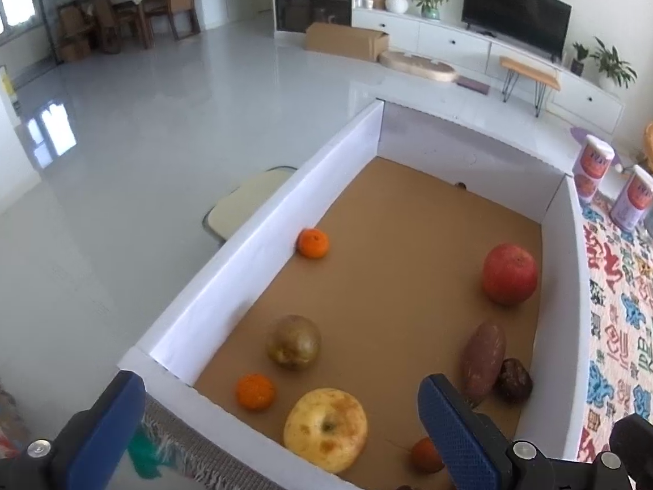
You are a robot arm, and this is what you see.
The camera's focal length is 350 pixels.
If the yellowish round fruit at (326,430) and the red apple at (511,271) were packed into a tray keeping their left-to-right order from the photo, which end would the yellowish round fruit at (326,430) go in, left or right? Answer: left
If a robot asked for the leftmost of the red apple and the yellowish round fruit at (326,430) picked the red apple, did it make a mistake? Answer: yes
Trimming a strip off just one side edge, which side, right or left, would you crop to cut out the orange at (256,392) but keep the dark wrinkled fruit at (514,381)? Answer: left
